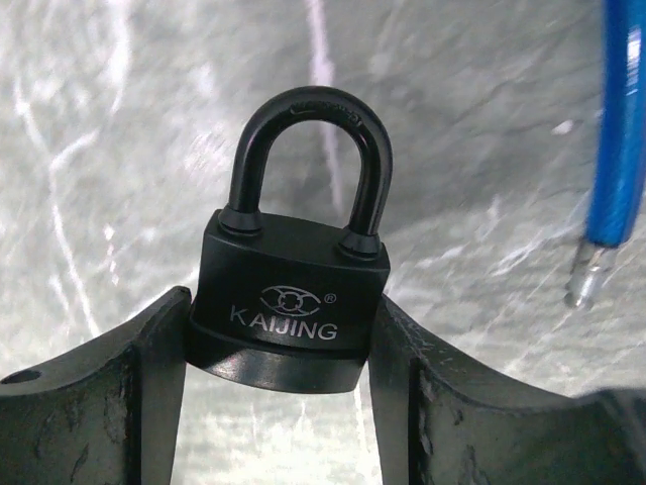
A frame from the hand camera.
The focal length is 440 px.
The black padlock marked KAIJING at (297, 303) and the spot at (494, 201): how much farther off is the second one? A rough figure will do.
~0.03 meters
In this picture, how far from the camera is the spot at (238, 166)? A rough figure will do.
~0.11 meters
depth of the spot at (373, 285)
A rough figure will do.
~0.12 meters
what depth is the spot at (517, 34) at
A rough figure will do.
~0.12 meters
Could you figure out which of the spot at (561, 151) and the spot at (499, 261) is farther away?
The spot at (499, 261)
